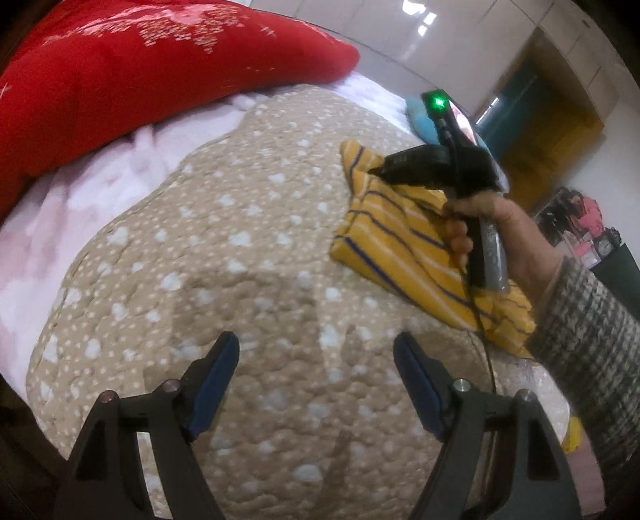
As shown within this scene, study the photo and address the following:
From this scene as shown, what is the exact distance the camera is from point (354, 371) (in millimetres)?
157

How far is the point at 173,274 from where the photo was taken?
14.1 centimetres

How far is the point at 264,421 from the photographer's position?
11.1 cm

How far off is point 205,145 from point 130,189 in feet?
0.31

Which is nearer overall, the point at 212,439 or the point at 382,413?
the point at 212,439

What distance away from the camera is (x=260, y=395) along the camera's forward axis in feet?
0.39

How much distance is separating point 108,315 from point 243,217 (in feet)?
0.42

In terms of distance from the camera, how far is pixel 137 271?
5.06 inches

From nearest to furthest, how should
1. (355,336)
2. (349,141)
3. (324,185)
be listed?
(355,336) < (324,185) < (349,141)

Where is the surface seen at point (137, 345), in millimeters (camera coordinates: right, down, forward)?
(-102, 47, 105)

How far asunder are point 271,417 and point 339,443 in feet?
0.15

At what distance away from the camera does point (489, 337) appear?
0.778 ft

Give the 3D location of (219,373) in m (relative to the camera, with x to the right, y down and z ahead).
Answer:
(-0.039, 0.044, 0.083)

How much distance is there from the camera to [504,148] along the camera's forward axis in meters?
2.26

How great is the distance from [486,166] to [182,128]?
32.6 cm

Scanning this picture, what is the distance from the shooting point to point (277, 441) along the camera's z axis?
0.11m

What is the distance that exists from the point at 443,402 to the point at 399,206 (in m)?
0.22

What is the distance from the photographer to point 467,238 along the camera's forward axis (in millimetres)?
204

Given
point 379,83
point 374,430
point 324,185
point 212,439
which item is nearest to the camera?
point 212,439

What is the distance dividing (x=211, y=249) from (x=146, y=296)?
0.191 ft

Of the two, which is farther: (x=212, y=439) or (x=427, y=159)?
(x=427, y=159)

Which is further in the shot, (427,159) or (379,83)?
(379,83)

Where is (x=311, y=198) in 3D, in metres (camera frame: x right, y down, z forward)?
(-0.009, -0.063, 0.248)
